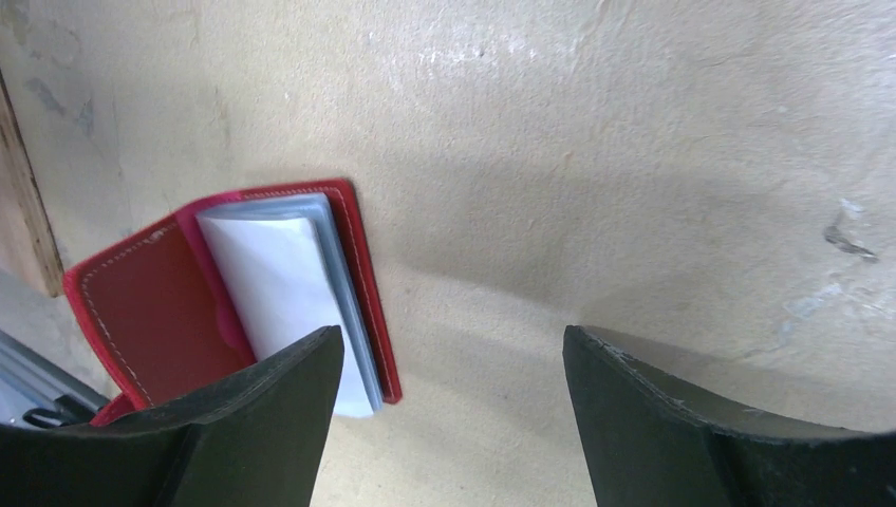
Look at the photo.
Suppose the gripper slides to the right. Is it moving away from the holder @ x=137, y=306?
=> yes
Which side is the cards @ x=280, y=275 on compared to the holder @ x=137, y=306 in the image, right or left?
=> right
